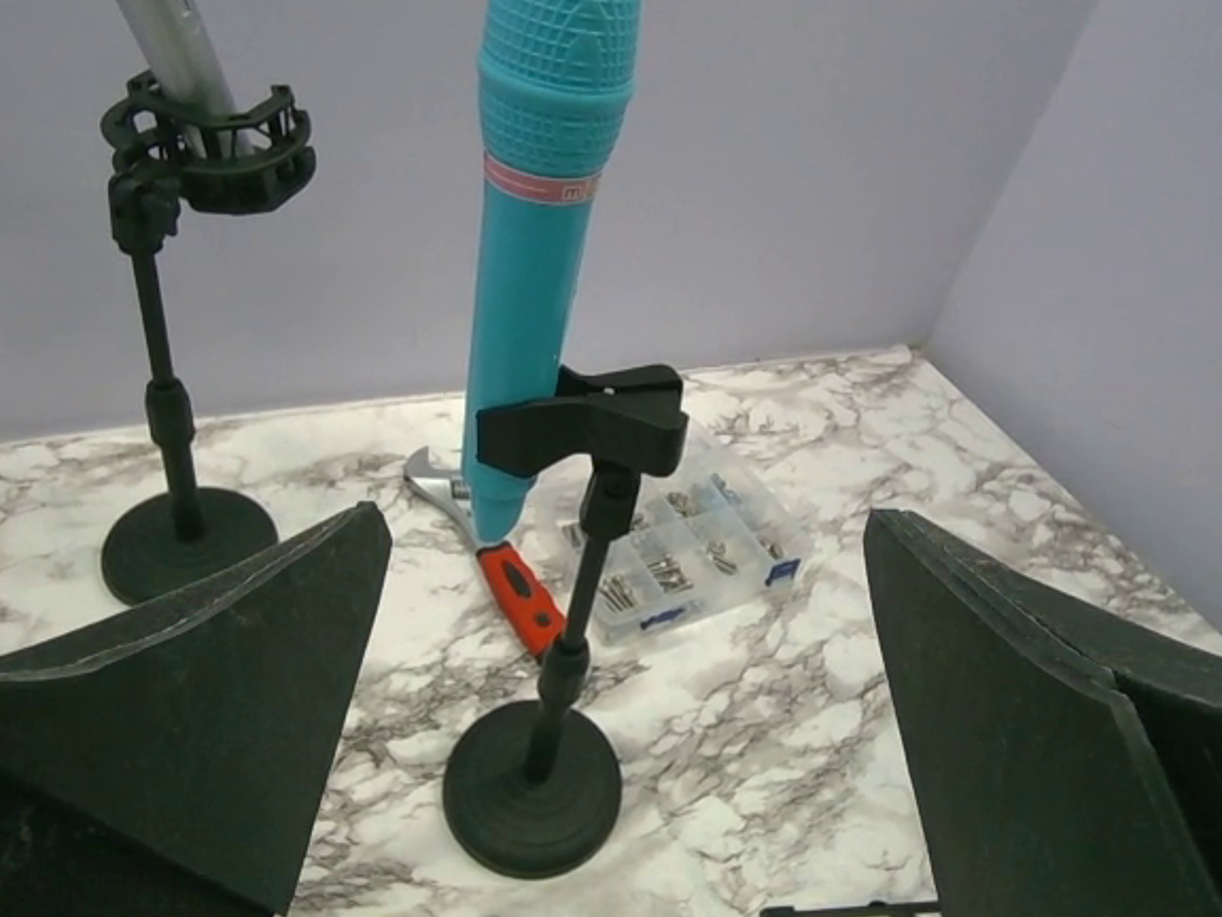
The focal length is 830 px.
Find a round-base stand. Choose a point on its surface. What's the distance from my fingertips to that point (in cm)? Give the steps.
Where the fingertips would meet: pixel (629, 533), depth ≈ 14.9 cm
Round-base stand: pixel (529, 831), depth ≈ 48.0 cm
Forward = object depth - fingertip depth = 48.0 - 14.9 = 33.1 cm
Right of the fingertips ≈ -7.3 cm
Down from the fingertips ≈ 21.5 cm
Distance = √(forward² + right² + down²) = √(33.1² + (-7.3)² + 21.5²) = 40.1 cm
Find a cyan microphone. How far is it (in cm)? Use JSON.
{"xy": [563, 15], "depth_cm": 21.9}
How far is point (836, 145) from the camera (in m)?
0.819
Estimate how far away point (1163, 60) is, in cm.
80.2
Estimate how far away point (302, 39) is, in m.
0.552
